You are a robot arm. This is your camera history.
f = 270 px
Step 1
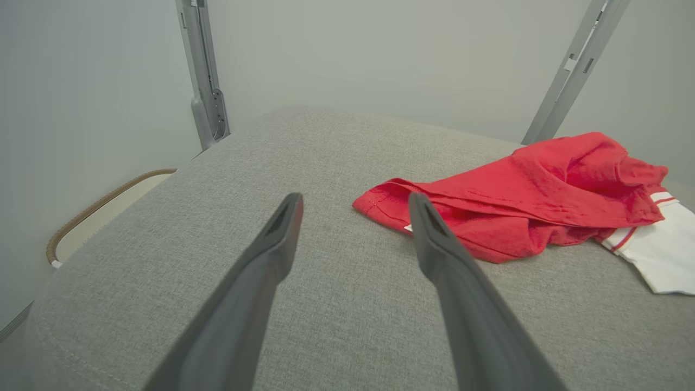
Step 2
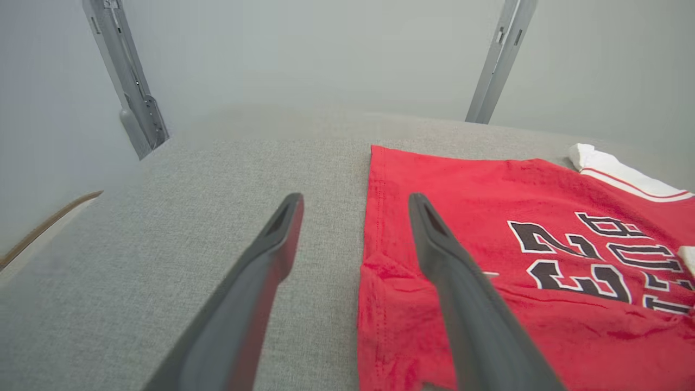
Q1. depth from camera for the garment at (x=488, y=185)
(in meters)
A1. 0.307 m

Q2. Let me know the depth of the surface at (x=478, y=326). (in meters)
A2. 0.060 m

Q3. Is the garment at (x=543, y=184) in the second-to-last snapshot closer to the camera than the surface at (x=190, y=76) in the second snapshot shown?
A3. Yes

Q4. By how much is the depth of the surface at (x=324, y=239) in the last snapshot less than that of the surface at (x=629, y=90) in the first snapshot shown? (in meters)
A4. 0.375 m

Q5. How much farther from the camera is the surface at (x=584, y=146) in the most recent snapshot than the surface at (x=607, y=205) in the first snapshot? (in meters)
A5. 0.083 m

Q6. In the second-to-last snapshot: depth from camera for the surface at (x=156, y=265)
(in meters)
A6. 0.210 m

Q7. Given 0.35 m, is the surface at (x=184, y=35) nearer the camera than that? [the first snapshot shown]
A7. No

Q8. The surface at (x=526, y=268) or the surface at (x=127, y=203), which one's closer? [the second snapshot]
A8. The surface at (x=526, y=268)

